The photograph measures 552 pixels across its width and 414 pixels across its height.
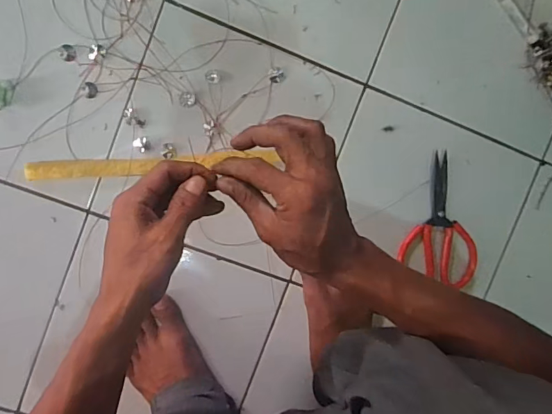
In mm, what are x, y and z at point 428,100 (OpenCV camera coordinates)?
(217, -153, 644)

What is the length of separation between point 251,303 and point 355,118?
30.2 centimetres

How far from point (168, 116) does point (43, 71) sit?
6.63 inches

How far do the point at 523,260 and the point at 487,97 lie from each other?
25.0 centimetres

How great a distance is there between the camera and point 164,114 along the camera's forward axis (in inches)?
22.76

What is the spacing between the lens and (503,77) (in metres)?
0.649

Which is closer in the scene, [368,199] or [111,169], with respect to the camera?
[111,169]

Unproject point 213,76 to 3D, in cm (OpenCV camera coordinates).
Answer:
(-8.5, -17.7, 58.4)

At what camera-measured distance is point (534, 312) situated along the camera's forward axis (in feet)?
2.266

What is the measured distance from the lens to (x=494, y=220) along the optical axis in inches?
26.94

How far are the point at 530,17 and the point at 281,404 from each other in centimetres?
65.1

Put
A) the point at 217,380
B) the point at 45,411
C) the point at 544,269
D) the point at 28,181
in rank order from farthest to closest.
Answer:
the point at 544,269 → the point at 217,380 → the point at 28,181 → the point at 45,411

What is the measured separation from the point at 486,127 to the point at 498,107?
32mm

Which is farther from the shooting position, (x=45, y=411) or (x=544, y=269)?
(x=544, y=269)

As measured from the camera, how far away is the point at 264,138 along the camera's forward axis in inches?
14.42

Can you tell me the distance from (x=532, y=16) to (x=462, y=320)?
1.659 feet

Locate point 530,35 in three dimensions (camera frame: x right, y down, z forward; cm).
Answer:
(36.0, -24.3, 64.8)

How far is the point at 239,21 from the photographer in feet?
1.914

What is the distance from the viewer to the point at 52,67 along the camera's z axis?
21.40 inches

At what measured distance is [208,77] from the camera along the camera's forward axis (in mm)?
584

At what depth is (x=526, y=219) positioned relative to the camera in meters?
0.682

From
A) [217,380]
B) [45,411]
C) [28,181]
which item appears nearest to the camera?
[45,411]

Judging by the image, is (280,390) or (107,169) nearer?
(107,169)
